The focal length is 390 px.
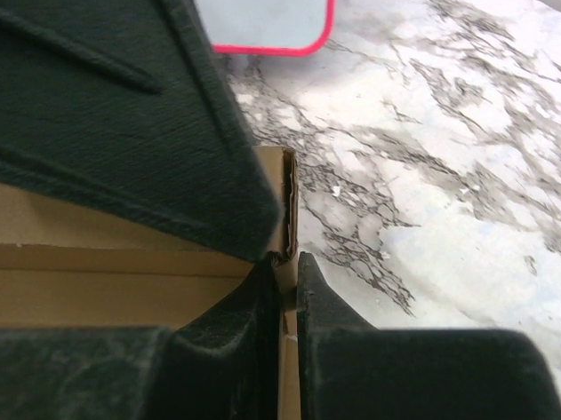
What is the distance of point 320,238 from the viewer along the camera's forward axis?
0.241 meters

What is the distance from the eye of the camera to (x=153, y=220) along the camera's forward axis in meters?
0.070

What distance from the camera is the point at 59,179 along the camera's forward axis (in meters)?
0.066

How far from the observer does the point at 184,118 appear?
2.70 inches

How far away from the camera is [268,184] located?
75mm

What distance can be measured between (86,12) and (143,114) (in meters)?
0.017

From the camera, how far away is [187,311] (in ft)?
0.488

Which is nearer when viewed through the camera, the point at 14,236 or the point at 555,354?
the point at 14,236

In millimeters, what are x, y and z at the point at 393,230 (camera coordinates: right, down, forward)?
(72, 13, 241)

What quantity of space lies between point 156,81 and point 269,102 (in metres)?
0.248

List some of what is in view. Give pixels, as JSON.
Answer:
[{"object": "box wall", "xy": [291, 203]}]

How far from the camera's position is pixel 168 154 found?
6.9 centimetres

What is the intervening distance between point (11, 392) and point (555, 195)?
0.299 metres

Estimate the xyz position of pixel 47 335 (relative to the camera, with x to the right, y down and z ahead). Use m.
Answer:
(-0.020, 0.011, 0.034)

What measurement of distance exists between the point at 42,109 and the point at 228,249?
39 millimetres

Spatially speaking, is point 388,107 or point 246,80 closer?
point 388,107

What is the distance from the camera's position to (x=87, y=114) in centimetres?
6.6

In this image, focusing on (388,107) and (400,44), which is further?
(400,44)
